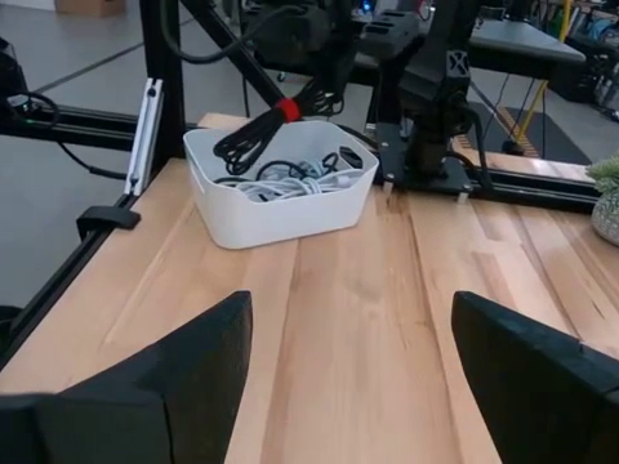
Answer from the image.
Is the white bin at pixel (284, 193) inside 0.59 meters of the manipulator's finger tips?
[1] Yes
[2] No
[1] Yes
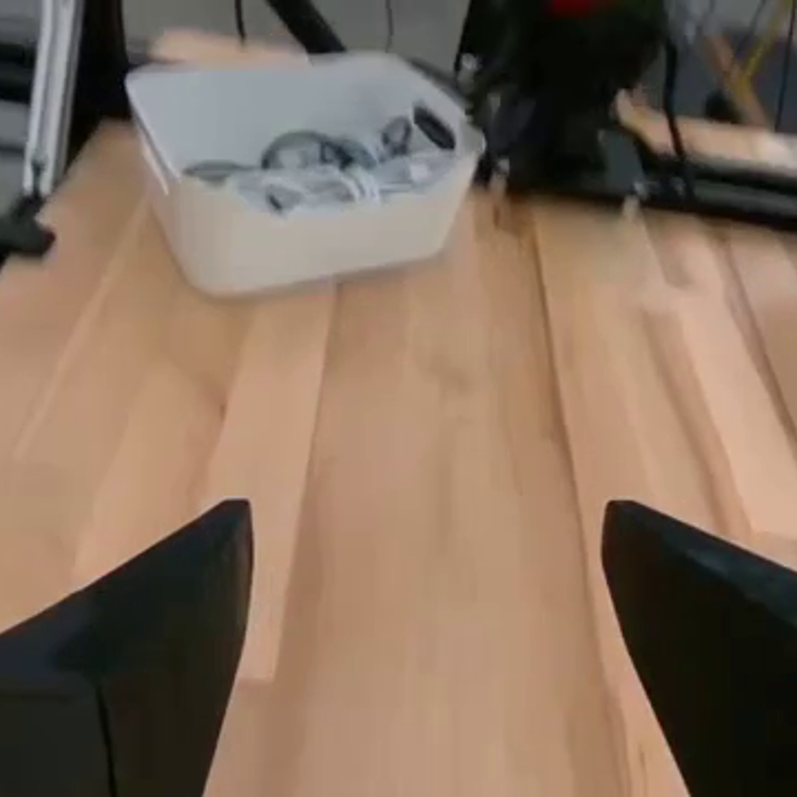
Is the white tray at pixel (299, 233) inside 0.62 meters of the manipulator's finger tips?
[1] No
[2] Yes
[2] Yes
